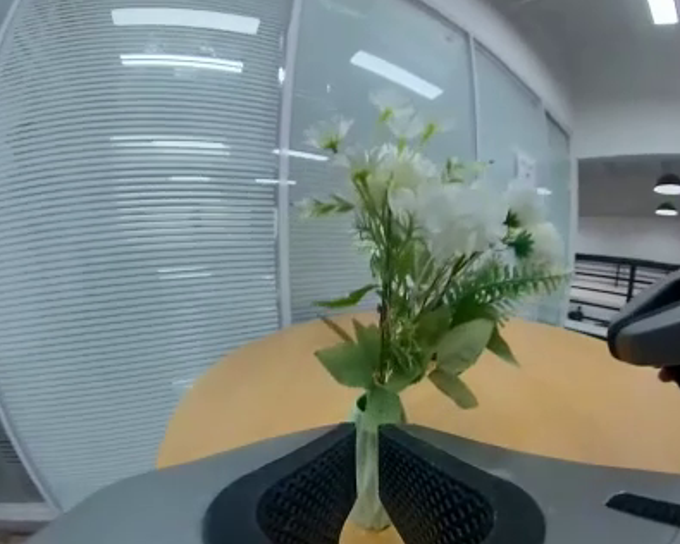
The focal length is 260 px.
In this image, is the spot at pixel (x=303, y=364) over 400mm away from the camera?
Yes.
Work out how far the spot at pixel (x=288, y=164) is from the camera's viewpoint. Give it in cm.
87.0cm.
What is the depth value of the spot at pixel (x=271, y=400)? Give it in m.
0.357m.
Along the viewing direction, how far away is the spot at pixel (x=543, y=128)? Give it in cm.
176.7cm.
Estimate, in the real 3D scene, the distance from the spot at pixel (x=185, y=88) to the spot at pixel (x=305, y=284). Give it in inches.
30.3in.
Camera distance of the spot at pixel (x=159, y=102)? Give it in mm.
657mm.
